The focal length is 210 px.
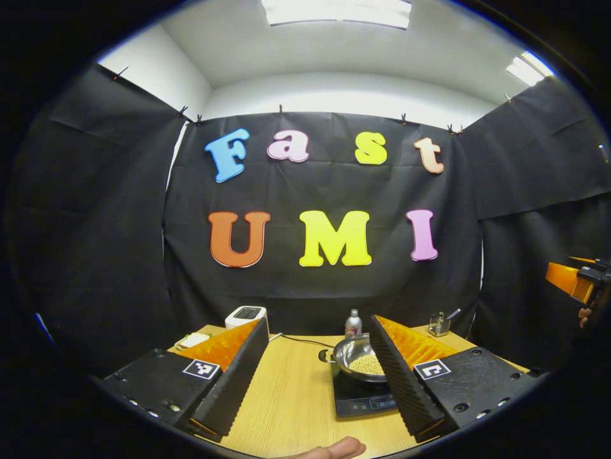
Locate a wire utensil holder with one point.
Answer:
(440, 324)

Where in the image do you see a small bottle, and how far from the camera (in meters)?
(353, 324), 0.625 meters

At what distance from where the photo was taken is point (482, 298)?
77.8 cm

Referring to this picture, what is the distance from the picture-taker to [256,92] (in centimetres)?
121.8

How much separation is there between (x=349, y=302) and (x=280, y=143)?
101.9 cm

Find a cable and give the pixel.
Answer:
(301, 340)

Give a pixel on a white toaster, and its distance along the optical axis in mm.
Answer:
(246, 315), 661 mm

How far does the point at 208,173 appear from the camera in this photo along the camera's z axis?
3.236ft

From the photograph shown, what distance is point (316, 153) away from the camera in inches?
41.43

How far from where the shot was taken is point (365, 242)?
0.964m

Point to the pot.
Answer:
(358, 358)

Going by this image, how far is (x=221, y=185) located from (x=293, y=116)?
2.125 ft

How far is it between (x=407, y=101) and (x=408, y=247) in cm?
140.3

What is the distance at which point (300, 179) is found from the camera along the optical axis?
1.019 m

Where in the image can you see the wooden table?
[293, 395]

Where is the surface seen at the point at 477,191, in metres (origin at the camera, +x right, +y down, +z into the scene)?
(1.098, -0.289, 0.943)

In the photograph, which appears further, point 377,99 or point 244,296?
point 377,99

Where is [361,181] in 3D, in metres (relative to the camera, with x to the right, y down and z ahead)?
(0.292, -0.292, 1.025)

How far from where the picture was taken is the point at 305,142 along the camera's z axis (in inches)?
41.63

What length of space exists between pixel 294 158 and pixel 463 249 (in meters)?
1.111

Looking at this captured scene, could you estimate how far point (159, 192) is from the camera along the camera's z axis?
0.869 m

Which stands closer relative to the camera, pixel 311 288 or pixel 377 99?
pixel 311 288
